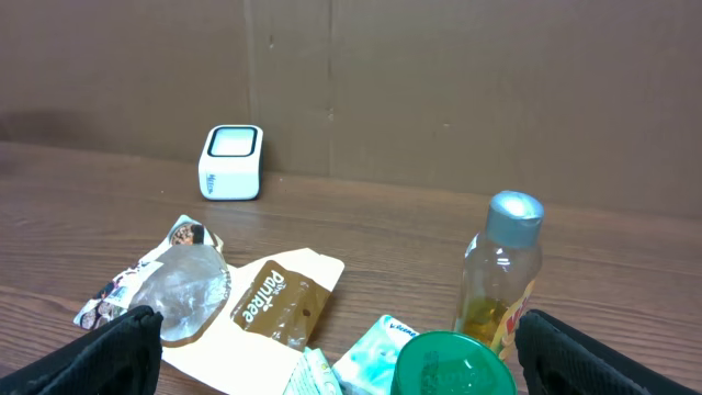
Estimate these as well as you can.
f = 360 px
Input: How far forward is the brown pouch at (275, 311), measured from the fingertips along where the gripper points?
Output: 15.0cm.
Input: Am I to the right of the brown pouch, meaning I should slide left? Return a boolean.
Output: True
